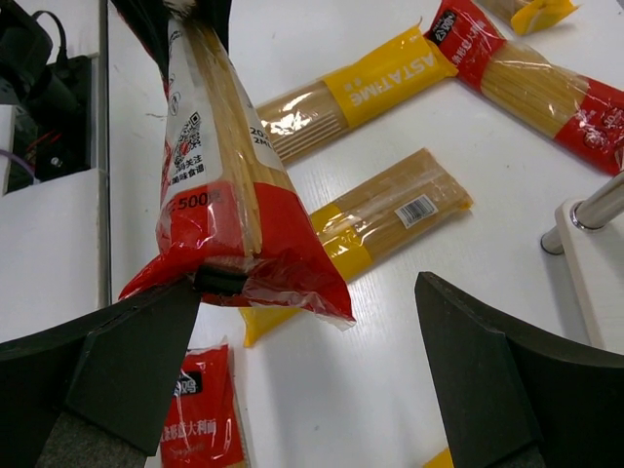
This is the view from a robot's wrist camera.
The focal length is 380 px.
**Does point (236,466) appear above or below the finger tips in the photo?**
Below.

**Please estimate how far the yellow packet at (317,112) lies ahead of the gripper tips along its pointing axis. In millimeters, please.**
Roughly 316mm.

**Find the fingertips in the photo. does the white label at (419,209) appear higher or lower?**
Higher.

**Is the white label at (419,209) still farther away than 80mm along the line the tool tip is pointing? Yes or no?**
Yes.

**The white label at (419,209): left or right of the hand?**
Right.

